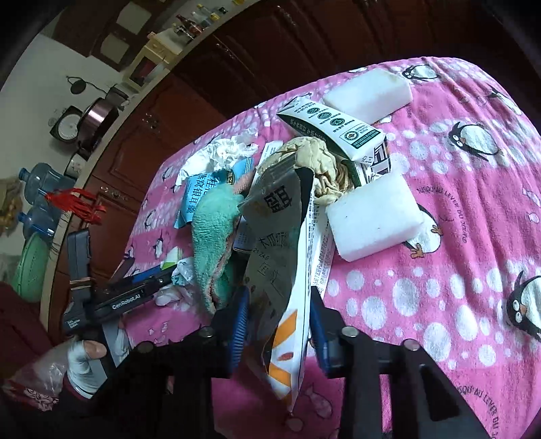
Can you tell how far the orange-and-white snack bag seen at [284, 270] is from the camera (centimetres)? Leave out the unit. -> 10.0
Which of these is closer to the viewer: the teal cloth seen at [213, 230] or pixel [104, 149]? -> teal cloth seen at [213, 230]
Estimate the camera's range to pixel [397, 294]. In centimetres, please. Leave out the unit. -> 11.4
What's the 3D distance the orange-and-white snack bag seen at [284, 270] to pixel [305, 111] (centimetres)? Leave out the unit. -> 14.4
